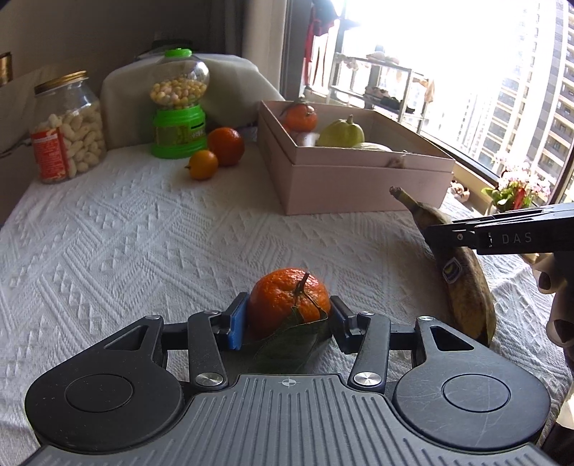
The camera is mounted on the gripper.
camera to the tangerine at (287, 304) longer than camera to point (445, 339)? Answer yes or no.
yes
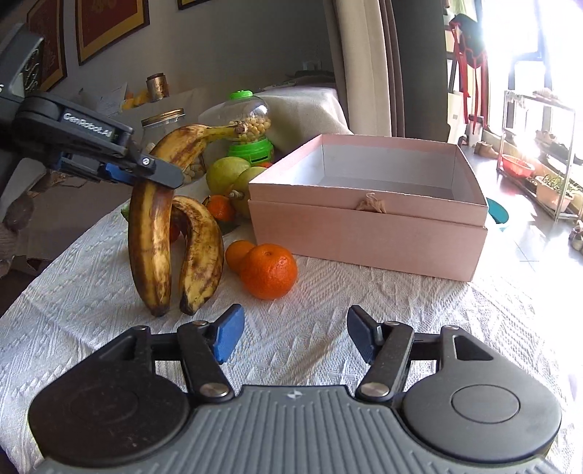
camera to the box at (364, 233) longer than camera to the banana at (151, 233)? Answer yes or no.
yes
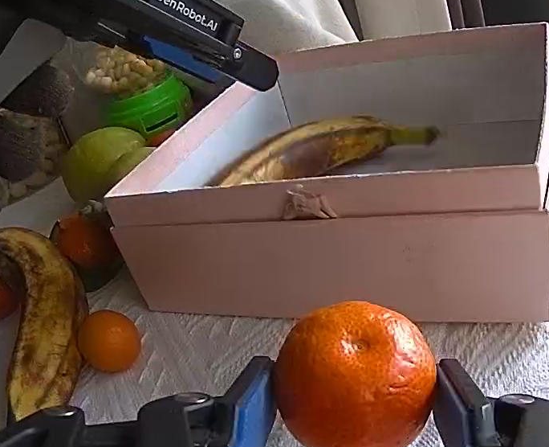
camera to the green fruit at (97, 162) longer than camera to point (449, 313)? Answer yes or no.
yes
